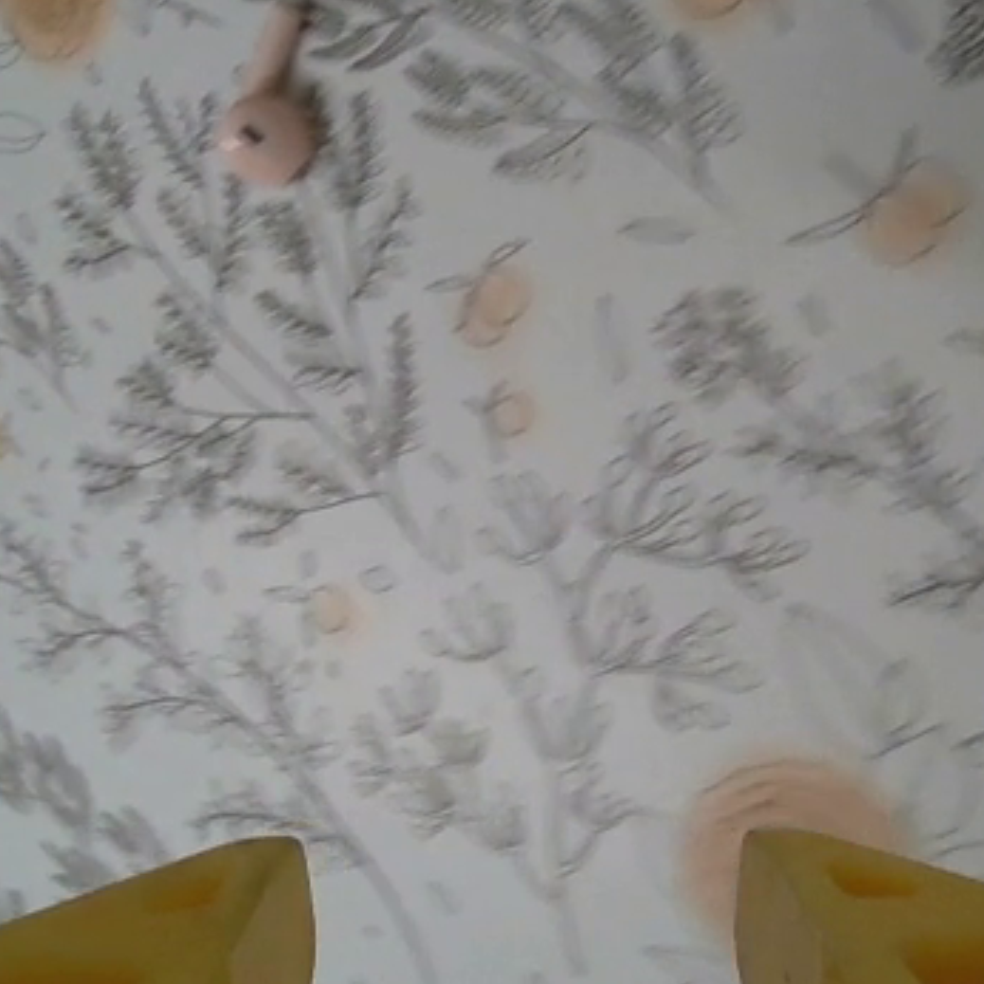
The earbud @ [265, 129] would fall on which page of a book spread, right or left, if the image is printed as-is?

left

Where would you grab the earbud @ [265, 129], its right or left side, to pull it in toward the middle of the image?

right

